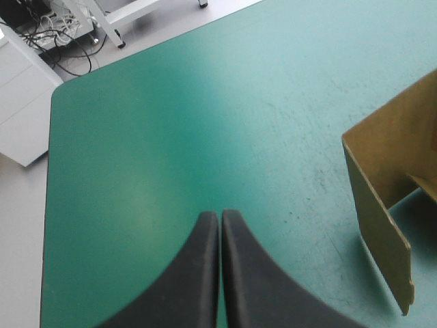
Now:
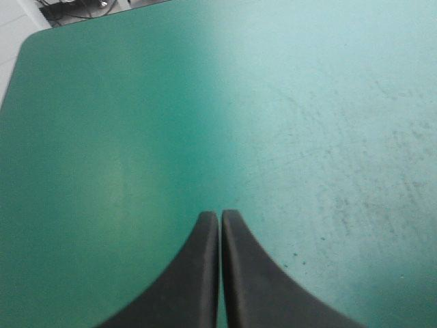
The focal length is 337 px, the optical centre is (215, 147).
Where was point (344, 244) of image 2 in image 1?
[324, 200]
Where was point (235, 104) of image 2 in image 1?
[229, 115]
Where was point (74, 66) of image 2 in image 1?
[97, 107]
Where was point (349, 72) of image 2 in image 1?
[310, 76]
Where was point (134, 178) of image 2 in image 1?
[163, 183]
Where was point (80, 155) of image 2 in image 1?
[117, 173]
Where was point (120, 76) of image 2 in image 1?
[136, 108]
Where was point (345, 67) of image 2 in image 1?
[307, 74]
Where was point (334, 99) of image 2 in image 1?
[303, 99]
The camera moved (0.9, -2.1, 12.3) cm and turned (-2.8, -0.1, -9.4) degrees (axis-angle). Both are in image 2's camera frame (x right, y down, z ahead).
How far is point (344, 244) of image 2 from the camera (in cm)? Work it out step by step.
In image 1: (324, 200)
Lens distortion: small
Without the rotation = (324, 200) rotated by (2.8, 0.1, 9.4) degrees = (315, 200)
Parallax in y = 200 - 244 = -44 px
Pixels from centre = 200 - 147 = 53 px
Depth = (focal length * move down - pixels from centre * move ahead) / parallax = (337 * (-2.1) - 53 * 12.3) / (-44) = (-707.7 - 651.9) / (-44) = -1359.6 / (-44) = 30.9 cm
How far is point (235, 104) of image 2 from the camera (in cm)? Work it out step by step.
In image 1: (229, 115)
Lens distortion: small
Without the rotation = (229, 115) rotated by (2.8, 0.1, 9.4) degrees = (236, 101)
Parallax in y = 101 - 104 = -3 px, too small to triangulate
Depth by eye: about 41.9 cm
